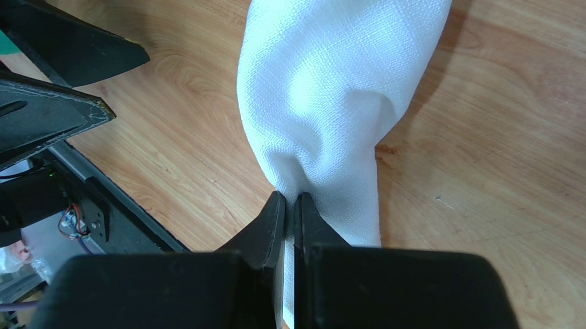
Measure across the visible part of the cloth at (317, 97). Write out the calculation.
Actual size: about 7.4 cm
Endpoints: (237, 74), (397, 121)
Apparent size = sqrt((397 - 237)^2 + (121 - 74)^2) = 167 px
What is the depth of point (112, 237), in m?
0.40
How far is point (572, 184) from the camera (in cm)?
11.5
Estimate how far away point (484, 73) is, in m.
0.12
